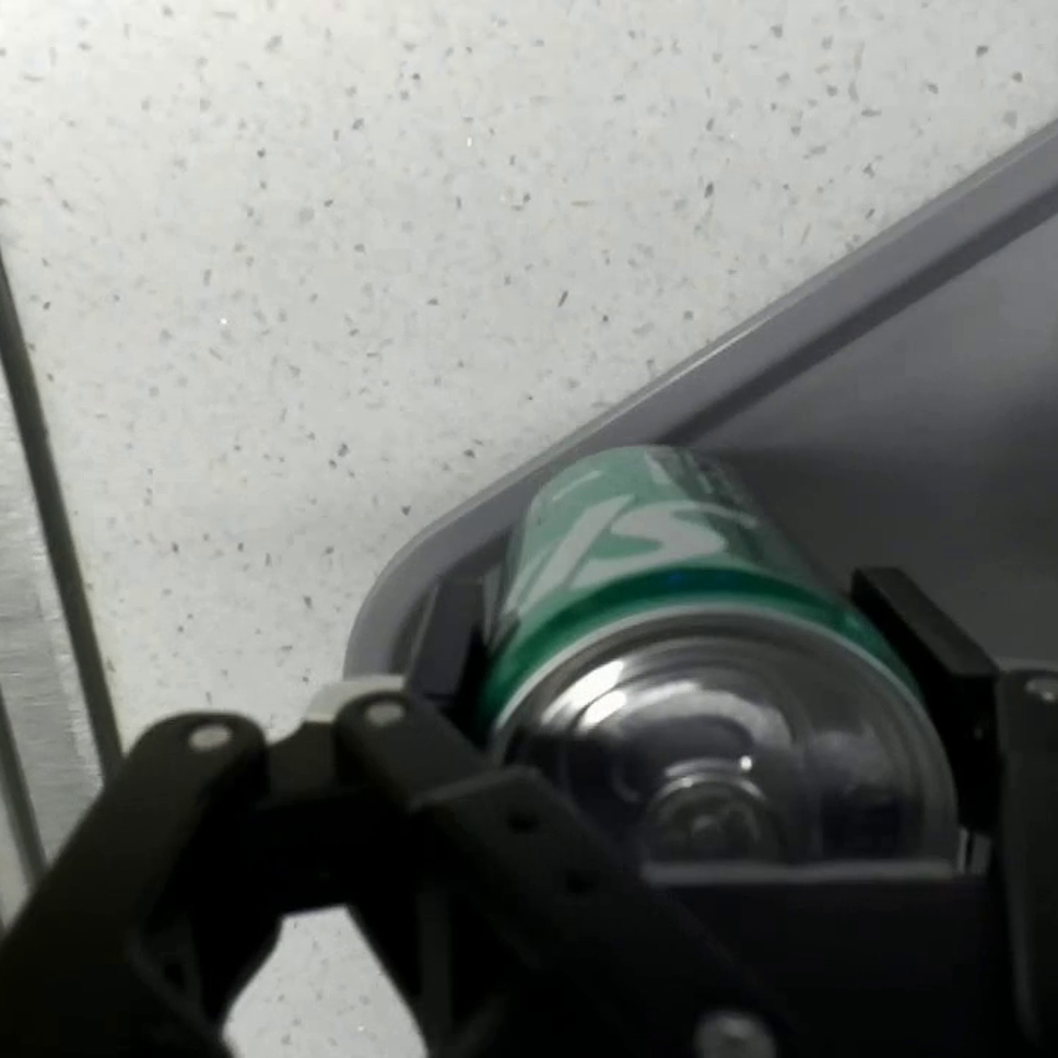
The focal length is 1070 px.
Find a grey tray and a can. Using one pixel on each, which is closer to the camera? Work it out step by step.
Grey tray: pixel (905, 398), depth ≈ 24.8 cm
Can: pixel (697, 688), depth ≈ 13.0 cm
Comparison: 13.0 < 24.8
Closer to the camera: can
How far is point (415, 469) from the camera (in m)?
0.263
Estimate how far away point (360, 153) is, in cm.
24.3
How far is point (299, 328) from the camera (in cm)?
25.5
